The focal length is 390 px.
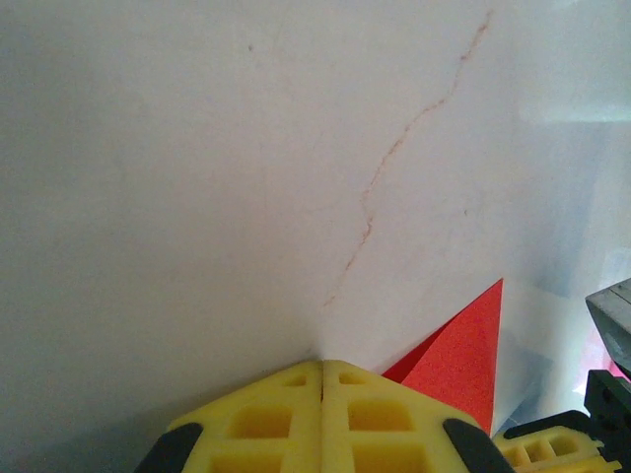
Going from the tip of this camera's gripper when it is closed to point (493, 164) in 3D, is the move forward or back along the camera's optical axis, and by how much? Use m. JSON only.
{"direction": "forward", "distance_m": 0.028}

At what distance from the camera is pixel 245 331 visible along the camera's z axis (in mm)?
76

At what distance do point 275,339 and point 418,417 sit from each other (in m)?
0.03

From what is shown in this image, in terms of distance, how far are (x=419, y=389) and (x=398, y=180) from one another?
71 mm

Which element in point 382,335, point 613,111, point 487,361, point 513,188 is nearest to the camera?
point 382,335

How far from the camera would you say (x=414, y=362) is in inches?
4.72

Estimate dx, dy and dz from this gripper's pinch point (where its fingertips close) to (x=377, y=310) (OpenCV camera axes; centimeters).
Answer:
(1.4, -1.5, 0.8)

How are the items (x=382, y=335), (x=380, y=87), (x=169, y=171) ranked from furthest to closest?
(x=382, y=335), (x=380, y=87), (x=169, y=171)

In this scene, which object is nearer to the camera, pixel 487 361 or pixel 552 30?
pixel 552 30

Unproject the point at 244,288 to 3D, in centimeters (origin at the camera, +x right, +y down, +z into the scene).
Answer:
(-1.4, 1.0, 7.3)

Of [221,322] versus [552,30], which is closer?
[221,322]

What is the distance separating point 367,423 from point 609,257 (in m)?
0.25

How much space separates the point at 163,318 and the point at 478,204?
99 millimetres

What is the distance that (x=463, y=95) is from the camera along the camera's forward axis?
0.10 m

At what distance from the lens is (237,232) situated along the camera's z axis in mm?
69

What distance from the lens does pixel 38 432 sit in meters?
0.06

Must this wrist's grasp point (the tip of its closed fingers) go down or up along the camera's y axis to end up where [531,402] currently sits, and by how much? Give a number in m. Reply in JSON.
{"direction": "down", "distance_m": 0.059}

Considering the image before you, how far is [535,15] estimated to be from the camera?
11.7 cm

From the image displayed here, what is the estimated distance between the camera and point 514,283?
156 millimetres

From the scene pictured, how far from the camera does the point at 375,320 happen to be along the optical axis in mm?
102

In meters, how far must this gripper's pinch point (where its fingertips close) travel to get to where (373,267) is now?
0.03

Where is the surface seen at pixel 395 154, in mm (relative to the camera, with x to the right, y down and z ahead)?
(19, -19, 91)

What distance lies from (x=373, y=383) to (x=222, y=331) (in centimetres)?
3.1

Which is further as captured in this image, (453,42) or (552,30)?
(552,30)

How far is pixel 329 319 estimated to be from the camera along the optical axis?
91 millimetres

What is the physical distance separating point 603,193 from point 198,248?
0.23m

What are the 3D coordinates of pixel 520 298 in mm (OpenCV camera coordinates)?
(87, 27, 165)
